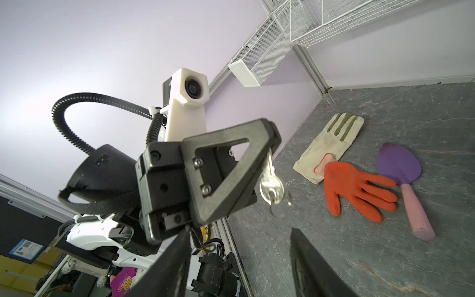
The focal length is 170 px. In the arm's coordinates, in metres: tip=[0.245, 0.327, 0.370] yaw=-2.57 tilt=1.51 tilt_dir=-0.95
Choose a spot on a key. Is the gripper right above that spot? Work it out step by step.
Key: at (271, 185)
Where the gripper would land: below the image
Error right in the image ≈ 0.025 m
Error up in the image ≈ 0.023 m
Image right, in the arm's axes = (cos(yaw), sin(yaw)) = (cos(-2.57), sin(-2.57)) = (-0.841, -0.541)
Image up, in the arm's axes = (-sin(yaw), cos(yaw)) = (0.541, -0.841)
Move = error right × image right + error up × image up = 0.025 × (-0.841, -0.541) + 0.023 × (0.541, -0.841) = (-0.009, -0.033) m
Goal = tip + move = (0.245, 0.327) + (-0.009, -0.033) = (0.236, 0.294) m
Distance to move = √((-0.009)² + (-0.033)²) = 0.034 m
Lined up (within 0.02 m)? 0.034 ≥ 0.02, so no
